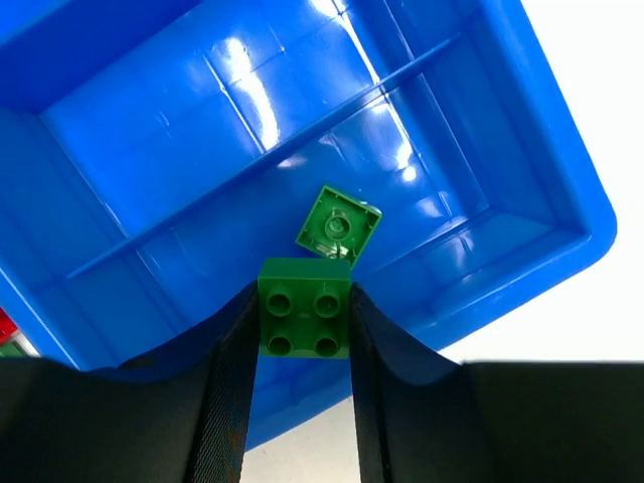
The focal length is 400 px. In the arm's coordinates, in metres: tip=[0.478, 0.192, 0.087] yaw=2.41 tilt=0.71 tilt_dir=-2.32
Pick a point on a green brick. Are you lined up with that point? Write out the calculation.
Green brick: pixel (305, 292)
Where the gripper would land if lowered straight down: (305, 291)
Offset right in the picture ≈ 0.001 m
Offset up in the picture ≈ 0.005 m
Picture right, in the arm's axes = (cos(yaw), sin(yaw)) = (cos(2.41), sin(2.41)) = (-0.744, 0.668)
Picture up, in the arm's axes = (-sin(yaw), cos(yaw)) = (-0.668, -0.744)
Move = offset right * picture right + offset up * picture up = 0.001 * (-0.744, 0.668) + 0.005 * (-0.668, -0.744) = (-0.004, -0.003) m
Goal = tip + move = (0.478, 0.192) + (-0.004, -0.003) = (0.474, 0.189) m
Distance to move = sqrt((-0.004)^2 + (-0.003)^2) = 0.005 m
Lined up (within 0.02 m)? 0.005 < 0.02, so yes
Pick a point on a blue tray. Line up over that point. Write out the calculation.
Blue tray: pixel (175, 135)
Where the gripper would land if lowered straight down: (305, 291)
Offset right in the picture ≈ -0.069 m
Offset up in the picture ≈ 0.063 m
Picture right, in the arm's axes = (cos(yaw), sin(yaw)) = (cos(2.41), sin(2.41)) = (-0.744, 0.668)
Picture up, in the arm's axes = (-sin(yaw), cos(yaw)) = (-0.668, -0.744)
Move = offset right * picture right + offset up * picture up = -0.069 * (-0.744, 0.668) + 0.063 * (-0.668, -0.744) = (0.009, -0.093) m
Goal = tip + move = (0.478, 0.192) + (0.009, -0.093) = (0.487, 0.099) m
Distance to move = sqrt(0.009^2 + (-0.093)^2) = 0.093 m
Lined up already (within 0.02 m)? 0.093 >= 0.02, so no
